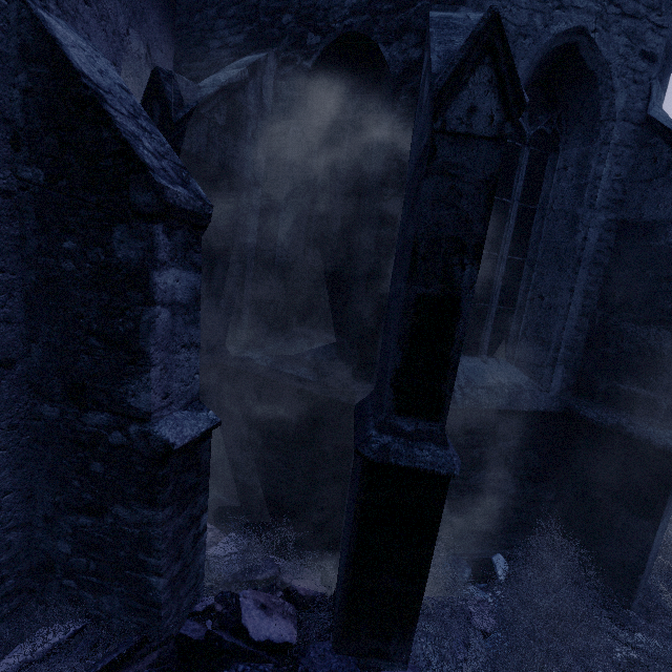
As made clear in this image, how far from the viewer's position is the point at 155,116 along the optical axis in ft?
11.2

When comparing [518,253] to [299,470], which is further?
[518,253]

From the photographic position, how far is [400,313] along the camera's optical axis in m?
2.56

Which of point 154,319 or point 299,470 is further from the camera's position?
point 299,470

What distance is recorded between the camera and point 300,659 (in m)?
2.78

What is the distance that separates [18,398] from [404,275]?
321 centimetres

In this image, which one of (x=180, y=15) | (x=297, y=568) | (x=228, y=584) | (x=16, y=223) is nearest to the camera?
(x=16, y=223)

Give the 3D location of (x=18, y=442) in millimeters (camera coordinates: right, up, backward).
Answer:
(-2585, -867, -2734)

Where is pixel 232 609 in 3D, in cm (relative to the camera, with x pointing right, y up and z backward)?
(-102, -270, -331)

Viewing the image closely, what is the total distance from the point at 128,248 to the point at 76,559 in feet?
8.87

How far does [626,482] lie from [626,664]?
1.68 m

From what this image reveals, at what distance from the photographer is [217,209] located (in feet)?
13.3

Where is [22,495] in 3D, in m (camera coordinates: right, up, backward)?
(-2.64, -1.34, -2.83)

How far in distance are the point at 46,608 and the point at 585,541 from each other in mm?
5678

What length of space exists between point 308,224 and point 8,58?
2.99 m

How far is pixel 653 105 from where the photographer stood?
3914mm

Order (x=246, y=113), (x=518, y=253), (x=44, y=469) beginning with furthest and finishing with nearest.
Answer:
(x=518, y=253)
(x=246, y=113)
(x=44, y=469)

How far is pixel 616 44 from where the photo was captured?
359cm

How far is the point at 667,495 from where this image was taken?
3.58m

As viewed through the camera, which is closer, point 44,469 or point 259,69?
point 44,469

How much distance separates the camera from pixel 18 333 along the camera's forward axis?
8.52 ft

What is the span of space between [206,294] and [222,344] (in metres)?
0.74

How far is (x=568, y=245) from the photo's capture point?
4.08 meters
